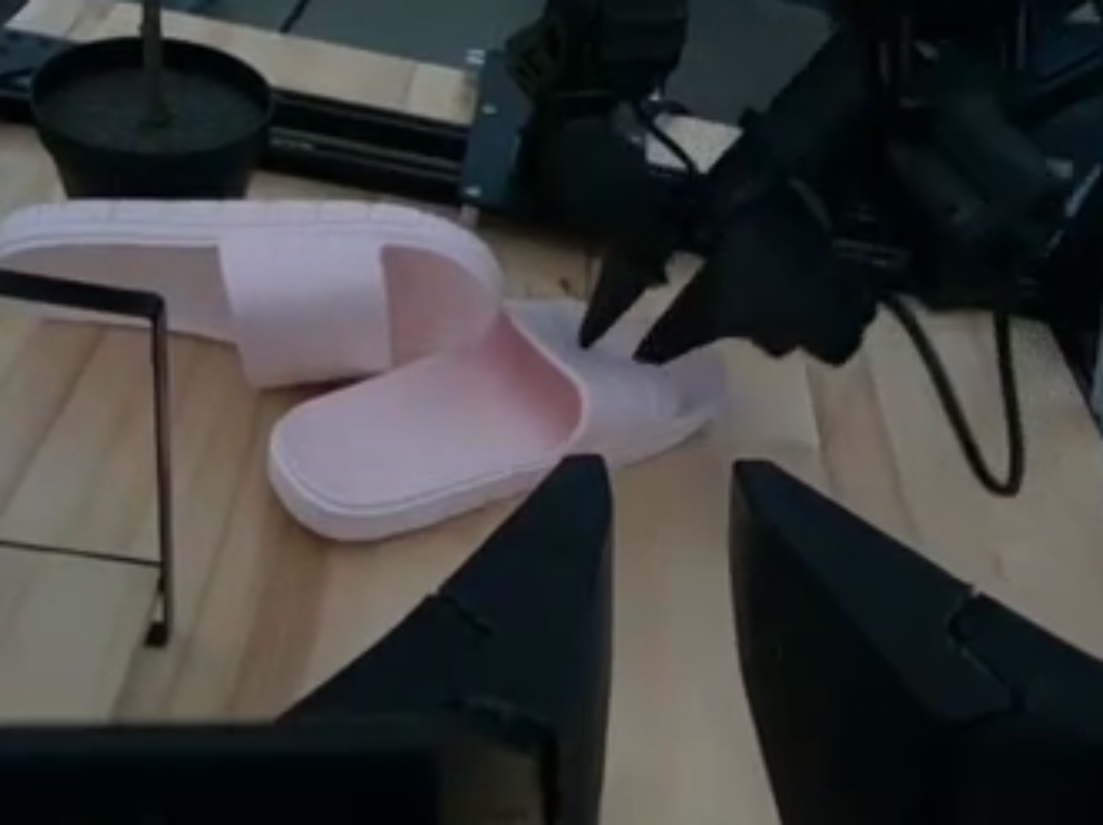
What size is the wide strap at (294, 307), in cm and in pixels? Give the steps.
True span ≈ 7.0 cm
Endpoints: (233, 314), (386, 297)
Apparent span = √((386 - 233)² + (314 - 297)²) = 154 px
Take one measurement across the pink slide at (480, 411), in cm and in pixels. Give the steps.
True span ≈ 18.8 cm
Endpoints: (273, 475), (634, 364)
Apparent span = √((634 - 273)² + (475 - 364)²) = 378 px
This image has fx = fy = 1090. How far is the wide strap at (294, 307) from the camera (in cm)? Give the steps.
Distance = focal length × true span / apparent span = 1090 × 7.0 / 154 = 49.5 cm
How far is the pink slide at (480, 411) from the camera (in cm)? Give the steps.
Distance = focal length × true span / apparent span = 1090 × 18.8 / 378 = 54.2 cm
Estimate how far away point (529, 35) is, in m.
0.659
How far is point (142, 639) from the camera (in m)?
0.408
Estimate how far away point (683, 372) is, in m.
0.593
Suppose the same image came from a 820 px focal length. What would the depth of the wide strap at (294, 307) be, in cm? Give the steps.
Distance = focal length × true span / apparent span = 820 × 7.0 / 154 = 37.3 cm
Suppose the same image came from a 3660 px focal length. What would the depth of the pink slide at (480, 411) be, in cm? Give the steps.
Distance = focal length × true span / apparent span = 3660 × 18.8 / 378 = 182.0 cm
